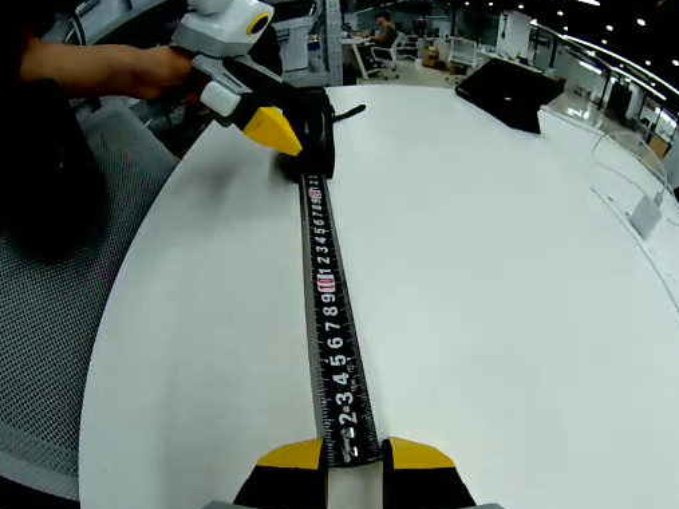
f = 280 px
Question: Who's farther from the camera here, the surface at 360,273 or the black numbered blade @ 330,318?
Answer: surface at 360,273

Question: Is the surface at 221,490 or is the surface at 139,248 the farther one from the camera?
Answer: surface at 139,248

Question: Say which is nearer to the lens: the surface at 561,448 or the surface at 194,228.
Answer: surface at 561,448

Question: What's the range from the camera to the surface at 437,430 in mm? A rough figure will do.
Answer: 117

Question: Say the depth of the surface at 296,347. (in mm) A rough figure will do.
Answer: 155

